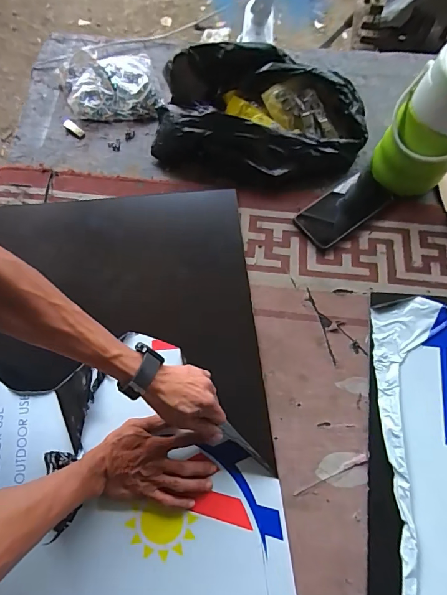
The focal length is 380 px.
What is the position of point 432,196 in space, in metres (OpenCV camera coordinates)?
(0.359, -0.175, 0.729)

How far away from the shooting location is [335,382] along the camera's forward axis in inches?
22.52

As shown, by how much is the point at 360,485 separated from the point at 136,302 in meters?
0.437

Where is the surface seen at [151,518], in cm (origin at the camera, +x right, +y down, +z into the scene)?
(-9.8, 29.0, 47.6)

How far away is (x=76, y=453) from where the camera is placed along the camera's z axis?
48.6cm

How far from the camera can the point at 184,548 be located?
464 mm

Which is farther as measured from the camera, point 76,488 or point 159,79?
point 159,79

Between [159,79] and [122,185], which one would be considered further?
[159,79]

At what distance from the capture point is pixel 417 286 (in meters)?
0.645

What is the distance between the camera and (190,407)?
445 millimetres

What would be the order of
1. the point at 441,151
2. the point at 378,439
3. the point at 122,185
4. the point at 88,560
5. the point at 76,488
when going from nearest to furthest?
1. the point at 76,488
2. the point at 88,560
3. the point at 378,439
4. the point at 441,151
5. the point at 122,185

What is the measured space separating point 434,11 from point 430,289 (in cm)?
82.8

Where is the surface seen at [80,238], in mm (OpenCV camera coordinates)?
(-254, -100, 635)

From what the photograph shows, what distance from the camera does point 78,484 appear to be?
0.408 metres

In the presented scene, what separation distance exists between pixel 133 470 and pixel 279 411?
219mm

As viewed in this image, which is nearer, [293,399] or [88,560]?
[88,560]

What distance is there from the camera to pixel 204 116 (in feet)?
2.102

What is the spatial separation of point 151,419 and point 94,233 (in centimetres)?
33.4

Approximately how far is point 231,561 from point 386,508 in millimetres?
211

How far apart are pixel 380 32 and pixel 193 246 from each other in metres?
0.890

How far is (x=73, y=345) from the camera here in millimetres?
395

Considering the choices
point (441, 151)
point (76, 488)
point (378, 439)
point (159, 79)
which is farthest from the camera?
point (159, 79)

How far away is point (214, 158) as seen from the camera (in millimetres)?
682
